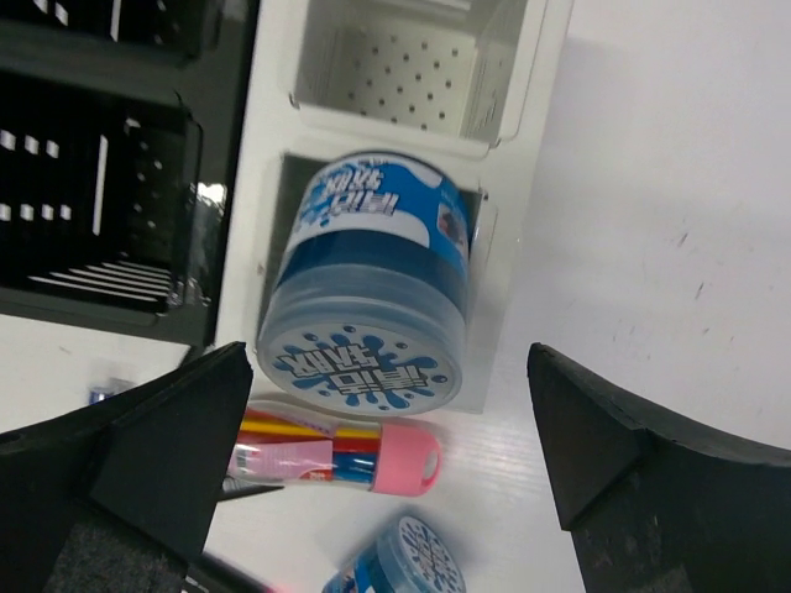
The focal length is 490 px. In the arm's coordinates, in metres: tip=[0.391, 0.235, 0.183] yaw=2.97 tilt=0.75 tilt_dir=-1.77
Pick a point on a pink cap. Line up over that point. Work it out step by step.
Pink cap: at (410, 447)
Going straight down, the gripper lands at: (387, 355)
Offset right in the picture ~ 0.011 m
Offset up in the picture ~ -0.092 m
Picture right, in the arm's axes = (cos(yaw), sin(yaw)) = (cos(2.97), sin(2.97)) = (-0.985, 0.171)
Picture up, in the arm's axes = (-sin(yaw), cos(yaw)) = (-0.171, -0.985)
Move = offset right * picture right + offset up * picture up = 0.011 * (-0.985, 0.171) + (-0.092) * (-0.171, -0.985) = (0.005, 0.093) m
Target = tip + move = (0.391, 0.235) + (0.005, 0.093) = (0.396, 0.328) m
Length of the move = sqrt(0.005**2 + 0.093**2) = 0.093 m
Lined up to begin with (within 0.02 m)? 0.093 >= 0.02, so no
